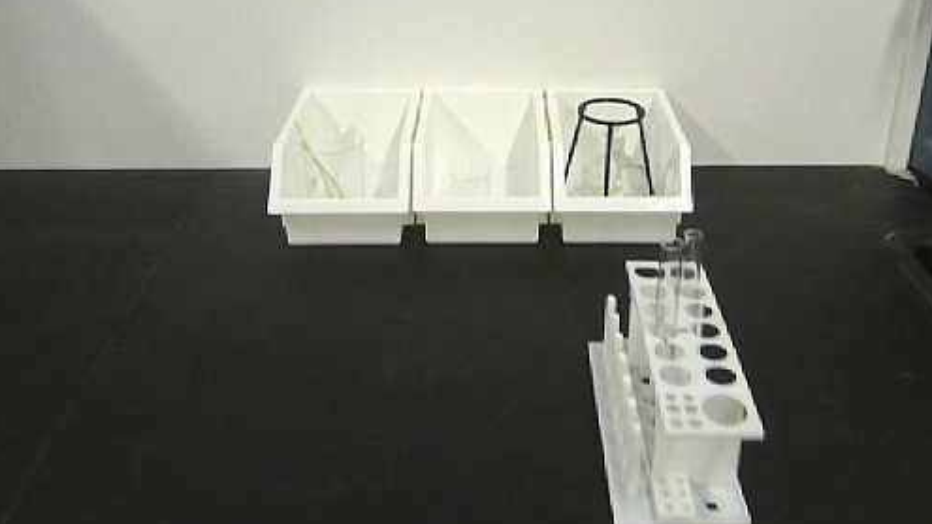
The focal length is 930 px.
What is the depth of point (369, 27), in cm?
117.8
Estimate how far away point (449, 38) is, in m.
1.187
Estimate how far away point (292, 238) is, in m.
1.061
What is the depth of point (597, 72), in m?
1.197
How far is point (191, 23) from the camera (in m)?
1.178
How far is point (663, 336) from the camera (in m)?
0.743
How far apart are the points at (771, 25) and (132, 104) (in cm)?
84.0
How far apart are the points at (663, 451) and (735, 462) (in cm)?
6.0
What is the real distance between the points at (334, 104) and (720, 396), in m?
0.691
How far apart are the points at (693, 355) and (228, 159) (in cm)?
75.0
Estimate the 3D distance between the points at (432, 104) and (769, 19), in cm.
44.4
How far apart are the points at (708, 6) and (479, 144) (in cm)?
34.3
